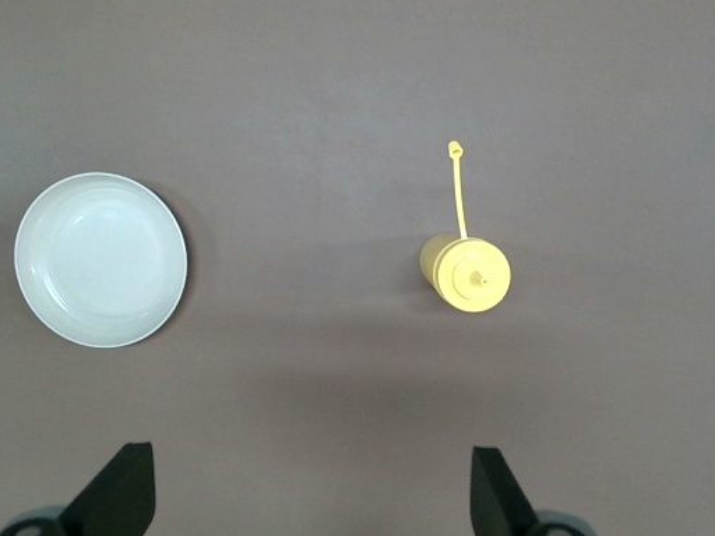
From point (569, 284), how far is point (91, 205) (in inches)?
21.79

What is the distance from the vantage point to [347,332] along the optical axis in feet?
2.063

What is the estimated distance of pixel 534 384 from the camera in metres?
0.631

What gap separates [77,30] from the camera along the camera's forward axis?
602 mm

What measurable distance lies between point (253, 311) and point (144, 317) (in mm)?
126

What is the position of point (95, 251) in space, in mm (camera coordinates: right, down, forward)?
(-303, -19, 620)

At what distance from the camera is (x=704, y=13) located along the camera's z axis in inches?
23.10

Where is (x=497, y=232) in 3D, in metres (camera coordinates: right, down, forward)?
(0.159, -0.040, 0.614)

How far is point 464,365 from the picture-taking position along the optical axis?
630 millimetres

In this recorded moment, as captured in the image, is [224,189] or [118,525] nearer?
[118,525]

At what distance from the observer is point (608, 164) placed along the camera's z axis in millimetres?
605

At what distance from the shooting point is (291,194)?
61.5 cm

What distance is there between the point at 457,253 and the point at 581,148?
0.836 feet

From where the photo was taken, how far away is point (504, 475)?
13.1cm

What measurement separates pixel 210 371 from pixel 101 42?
0.398 m

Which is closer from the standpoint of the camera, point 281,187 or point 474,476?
point 474,476

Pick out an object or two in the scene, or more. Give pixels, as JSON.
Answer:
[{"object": "strap", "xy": [461, 193]}]
